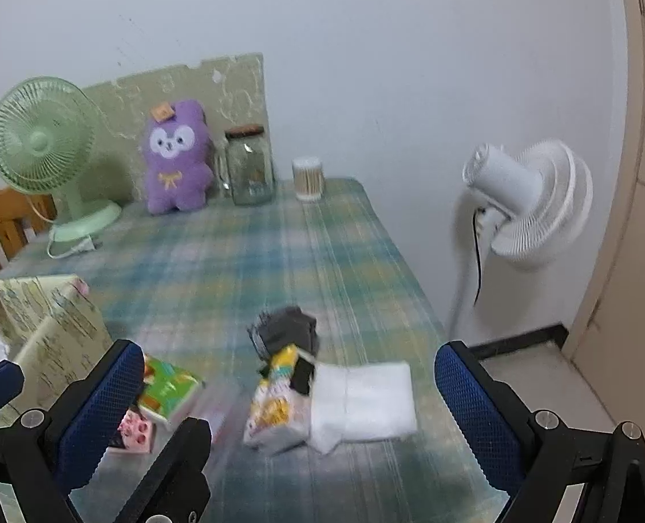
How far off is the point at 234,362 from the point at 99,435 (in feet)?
0.813

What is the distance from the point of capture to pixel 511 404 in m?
0.076

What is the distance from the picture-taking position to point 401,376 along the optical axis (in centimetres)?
26.5

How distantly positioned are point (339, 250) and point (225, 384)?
25.3cm

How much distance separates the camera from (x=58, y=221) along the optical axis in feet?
1.943

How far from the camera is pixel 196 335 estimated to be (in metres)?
0.345

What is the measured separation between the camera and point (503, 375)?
3.648ft

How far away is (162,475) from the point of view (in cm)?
7.4

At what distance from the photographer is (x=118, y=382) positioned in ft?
0.279

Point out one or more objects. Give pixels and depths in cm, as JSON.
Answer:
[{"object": "tabletop", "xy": [233, 262], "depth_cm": 46.7}, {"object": "cartoon pouch", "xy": [277, 407], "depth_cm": 21.6}]

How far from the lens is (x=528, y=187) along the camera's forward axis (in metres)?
0.599

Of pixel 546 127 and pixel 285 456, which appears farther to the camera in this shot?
pixel 546 127

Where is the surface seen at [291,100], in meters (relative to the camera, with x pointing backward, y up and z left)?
(-0.659, 0.324, 0.059)

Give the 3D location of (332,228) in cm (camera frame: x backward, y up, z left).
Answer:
(-54.2, 5.1, -1.5)

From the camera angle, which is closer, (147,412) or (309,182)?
(147,412)

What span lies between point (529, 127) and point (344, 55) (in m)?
0.509

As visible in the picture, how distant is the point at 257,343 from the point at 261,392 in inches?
2.09

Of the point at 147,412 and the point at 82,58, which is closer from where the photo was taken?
the point at 147,412
